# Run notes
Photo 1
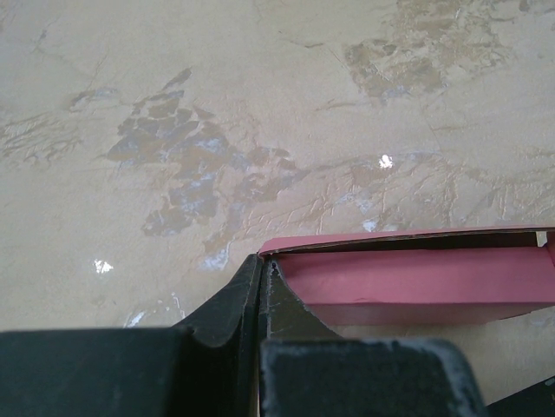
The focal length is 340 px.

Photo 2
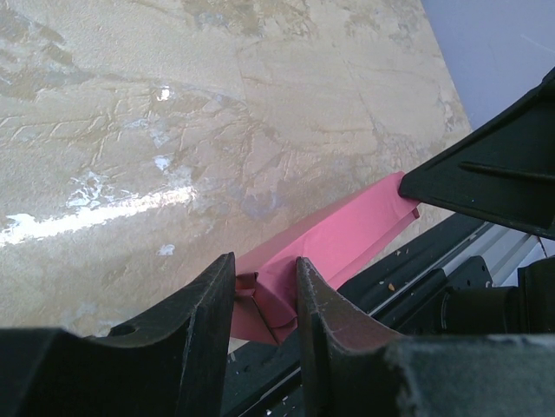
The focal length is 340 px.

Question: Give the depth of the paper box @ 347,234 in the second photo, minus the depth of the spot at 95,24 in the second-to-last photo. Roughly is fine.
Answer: -0.20 m

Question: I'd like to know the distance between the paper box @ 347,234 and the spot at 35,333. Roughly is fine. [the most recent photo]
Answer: 0.14 m

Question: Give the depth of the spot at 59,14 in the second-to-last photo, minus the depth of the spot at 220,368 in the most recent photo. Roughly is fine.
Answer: 0.29 m

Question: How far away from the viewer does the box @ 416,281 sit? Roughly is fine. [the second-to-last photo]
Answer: 0.13 m

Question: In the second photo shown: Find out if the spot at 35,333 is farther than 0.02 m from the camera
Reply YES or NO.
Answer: YES

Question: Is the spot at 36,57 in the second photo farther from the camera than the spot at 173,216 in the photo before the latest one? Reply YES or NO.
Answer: NO

